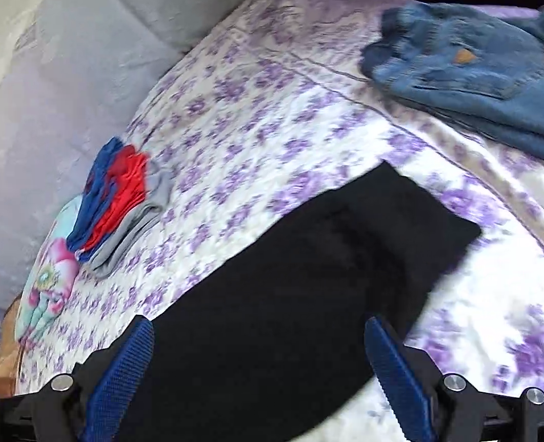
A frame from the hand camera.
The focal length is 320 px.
Along the camera's viewing axis, the point at (281, 231) is 23.9 centimeters out.
Along the camera's viewing axis, the pants @ (300, 295) is 20.2 centimeters out.
Along the camera's viewing axis, the point at (266, 382) is 18.4 centimeters out.
Along the camera's viewing axis, the point at (481, 258) is 14.0 centimeters out.
Along the camera's viewing axis, the point at (118, 70) is 74.8 centimeters out.
Along the camera's viewing axis, the point at (338, 229) is 20.2 centimeters out.
